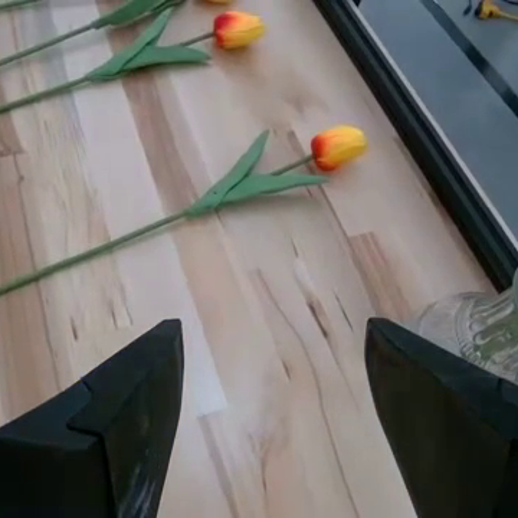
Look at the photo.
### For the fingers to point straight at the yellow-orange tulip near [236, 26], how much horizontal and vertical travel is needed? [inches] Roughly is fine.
left: 0, then up: 4

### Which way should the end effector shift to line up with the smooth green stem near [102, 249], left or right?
left

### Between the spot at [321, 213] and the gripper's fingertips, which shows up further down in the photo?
the gripper's fingertips

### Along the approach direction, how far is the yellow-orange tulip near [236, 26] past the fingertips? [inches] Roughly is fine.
15

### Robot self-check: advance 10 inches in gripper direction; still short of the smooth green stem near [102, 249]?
no

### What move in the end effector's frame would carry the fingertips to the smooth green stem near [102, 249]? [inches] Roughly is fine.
left: 4, then down: 2, then forward: 9

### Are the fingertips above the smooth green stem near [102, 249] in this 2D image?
no

